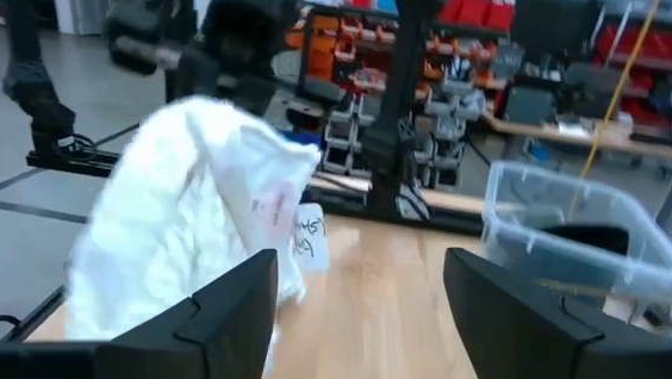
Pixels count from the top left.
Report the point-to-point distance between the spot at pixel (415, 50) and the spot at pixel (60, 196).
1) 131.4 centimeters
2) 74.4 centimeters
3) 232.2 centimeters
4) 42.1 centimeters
3
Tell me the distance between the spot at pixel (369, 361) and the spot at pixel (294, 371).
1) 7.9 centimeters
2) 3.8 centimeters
1
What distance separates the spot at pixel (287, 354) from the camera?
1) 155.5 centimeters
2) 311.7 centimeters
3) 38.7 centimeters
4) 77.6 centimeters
3
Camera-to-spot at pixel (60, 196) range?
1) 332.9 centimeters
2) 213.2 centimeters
2
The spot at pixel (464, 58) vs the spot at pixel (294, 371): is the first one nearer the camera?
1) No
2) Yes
1
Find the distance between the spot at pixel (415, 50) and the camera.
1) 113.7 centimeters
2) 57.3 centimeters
2
